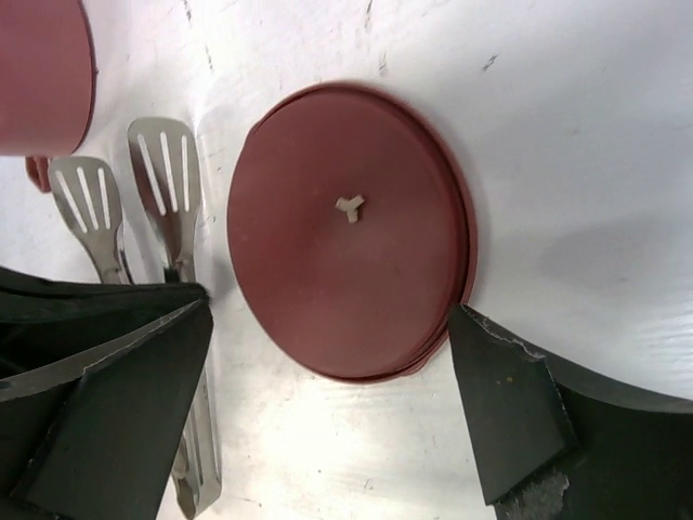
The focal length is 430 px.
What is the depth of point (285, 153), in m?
0.204
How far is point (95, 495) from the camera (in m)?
0.083
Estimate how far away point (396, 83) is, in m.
0.177
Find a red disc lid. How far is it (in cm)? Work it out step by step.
Pixel: (352, 233)
Opposite edges: (351, 85), (351, 379)
Size in the image = 379 − 85 = 294 px
Physical size ≈ 13.5 cm
Depth = focal length × physical size / size in the image = 430 × 13.5 / 294 = 19.7 cm
